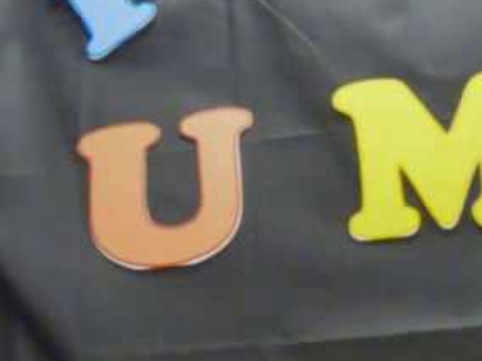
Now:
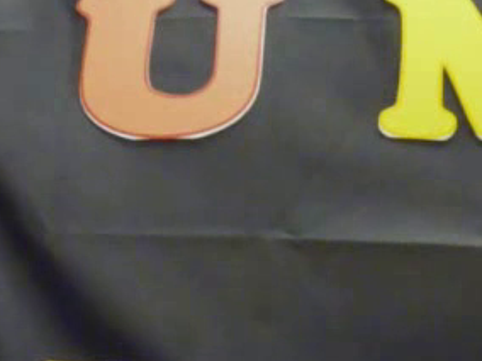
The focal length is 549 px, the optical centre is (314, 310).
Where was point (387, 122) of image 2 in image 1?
[357, 227]
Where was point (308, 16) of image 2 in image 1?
[274, 136]
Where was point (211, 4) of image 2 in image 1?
[190, 137]
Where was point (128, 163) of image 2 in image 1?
[140, 291]
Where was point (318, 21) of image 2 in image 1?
[284, 140]
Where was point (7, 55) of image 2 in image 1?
[23, 197]
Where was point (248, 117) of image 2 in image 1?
[236, 239]
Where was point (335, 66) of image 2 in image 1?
[304, 181]
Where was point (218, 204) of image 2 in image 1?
[220, 317]
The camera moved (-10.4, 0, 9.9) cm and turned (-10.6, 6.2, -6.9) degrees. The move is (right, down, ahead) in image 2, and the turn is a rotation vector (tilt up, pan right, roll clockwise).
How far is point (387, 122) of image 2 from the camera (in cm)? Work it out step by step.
Match in image 1: (357, 227)
Lens distortion: too large to triangulate
Depth ≈ 75.9 cm
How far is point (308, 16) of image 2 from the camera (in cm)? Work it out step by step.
Match in image 1: (274, 136)
Lens distortion: too large to triangulate
Depth ≈ 71.9 cm
